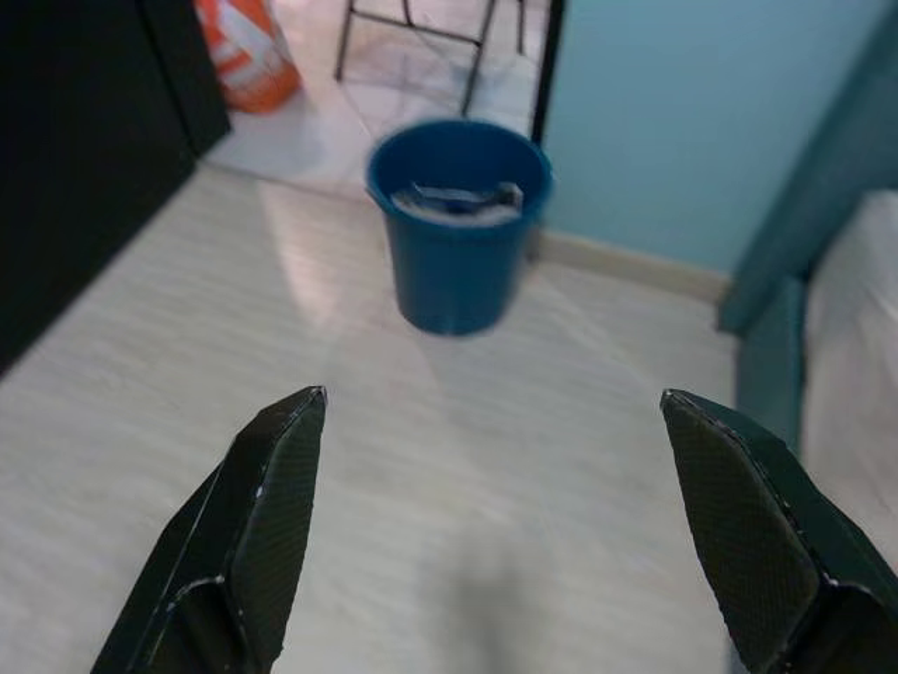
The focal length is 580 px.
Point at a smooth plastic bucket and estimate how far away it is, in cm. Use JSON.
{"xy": [458, 225], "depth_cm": 78.7}
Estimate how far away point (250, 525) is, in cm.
7.3
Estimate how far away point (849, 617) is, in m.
0.07
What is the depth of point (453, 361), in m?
0.95
